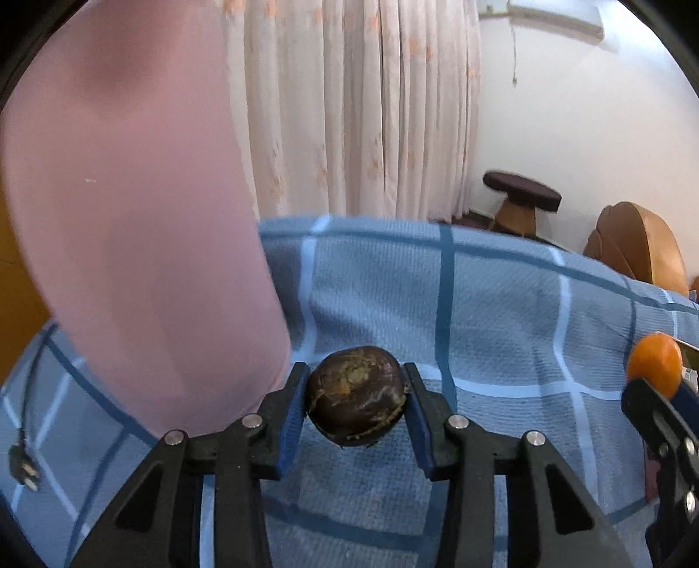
From the lens, the dark fruit seen at x=356, y=395 is about 95 mm away.
From the lens, the pink lampshade seen at x=131, y=218 is about 63 mm away.
From the lens, point x=313, y=380 is about 105 mm away.
From the lens, point x=465, y=192 is about 2077 mm away.
From the lens, point x=562, y=179 is about 1556 mm away.
From the lens, point x=258, y=126 is about 716 mm away.
Measured from the camera, the farther of point x=397, y=133 and point x=319, y=127 is point x=397, y=133.
The actual distance between the pink lampshade seen at x=131, y=218 and point x=319, y=127 is close to 1009 mm.
